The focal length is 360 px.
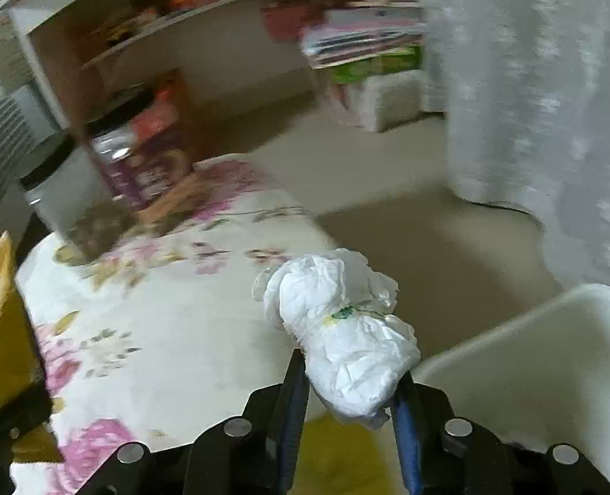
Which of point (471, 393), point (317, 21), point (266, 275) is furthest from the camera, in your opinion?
point (317, 21)

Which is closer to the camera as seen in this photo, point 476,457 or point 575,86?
point 476,457

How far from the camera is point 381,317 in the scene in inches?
4.00

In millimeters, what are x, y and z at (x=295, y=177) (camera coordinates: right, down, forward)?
(-25, -177, 891)

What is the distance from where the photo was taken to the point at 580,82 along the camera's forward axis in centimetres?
33.7

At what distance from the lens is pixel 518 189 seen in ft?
1.889

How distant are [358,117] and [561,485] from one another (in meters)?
1.011

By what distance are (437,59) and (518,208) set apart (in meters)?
0.442

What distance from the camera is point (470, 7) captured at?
39.2 cm

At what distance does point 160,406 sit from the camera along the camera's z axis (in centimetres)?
26.4

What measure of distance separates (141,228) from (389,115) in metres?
0.721

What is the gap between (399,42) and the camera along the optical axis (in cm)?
77.8

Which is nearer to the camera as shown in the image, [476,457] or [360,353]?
[476,457]

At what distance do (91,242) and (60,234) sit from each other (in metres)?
0.047

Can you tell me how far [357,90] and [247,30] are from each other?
1.604 feet

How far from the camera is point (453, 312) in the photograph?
52.9 centimetres

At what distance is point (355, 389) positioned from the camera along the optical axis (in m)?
0.089

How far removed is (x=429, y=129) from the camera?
89.0cm

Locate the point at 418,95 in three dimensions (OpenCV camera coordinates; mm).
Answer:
(296, -421, 871)

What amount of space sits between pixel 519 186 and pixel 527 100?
183mm

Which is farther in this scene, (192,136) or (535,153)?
(192,136)

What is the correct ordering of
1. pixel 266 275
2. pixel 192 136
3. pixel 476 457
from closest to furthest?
pixel 476 457
pixel 266 275
pixel 192 136

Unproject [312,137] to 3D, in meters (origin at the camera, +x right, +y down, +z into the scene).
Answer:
(0.017, -0.323, 1.009)
